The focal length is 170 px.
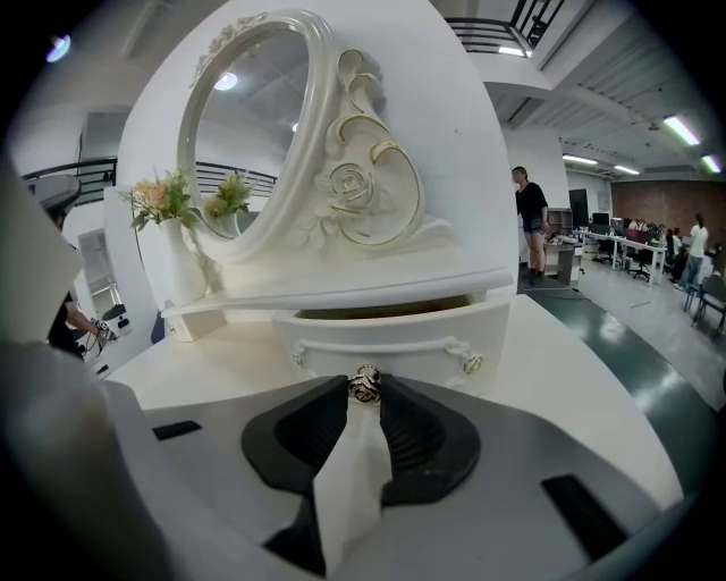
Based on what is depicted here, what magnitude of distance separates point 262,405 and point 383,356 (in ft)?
0.240

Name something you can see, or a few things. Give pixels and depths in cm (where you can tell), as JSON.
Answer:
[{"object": "thin overhanging shelf", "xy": [373, 284], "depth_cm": 10.6}, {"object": "dressing table", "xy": [557, 373]}, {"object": "vase", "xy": [184, 279]}, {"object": "drawer knob", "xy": [364, 382], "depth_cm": 10.1}]

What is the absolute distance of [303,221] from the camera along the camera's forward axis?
0.770 ft

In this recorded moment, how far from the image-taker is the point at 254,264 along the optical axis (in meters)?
0.291

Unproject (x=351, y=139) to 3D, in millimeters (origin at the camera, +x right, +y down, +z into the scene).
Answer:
(-17, -195, 175)

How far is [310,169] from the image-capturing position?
0.197 meters

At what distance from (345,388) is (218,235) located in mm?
438

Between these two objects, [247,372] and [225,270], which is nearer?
[247,372]

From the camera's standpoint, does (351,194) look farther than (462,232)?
No

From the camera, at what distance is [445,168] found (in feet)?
0.626

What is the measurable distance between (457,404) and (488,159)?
0.289m

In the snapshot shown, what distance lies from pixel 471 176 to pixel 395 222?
13.1 centimetres

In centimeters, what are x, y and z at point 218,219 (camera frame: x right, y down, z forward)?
(-38.1, -18.9, 34.7)

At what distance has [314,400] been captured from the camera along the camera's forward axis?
0.073 m

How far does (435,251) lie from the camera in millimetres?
210

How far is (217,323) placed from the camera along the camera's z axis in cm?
35.7

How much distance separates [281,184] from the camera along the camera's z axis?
0.208m

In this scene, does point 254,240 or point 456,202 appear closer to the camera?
point 456,202
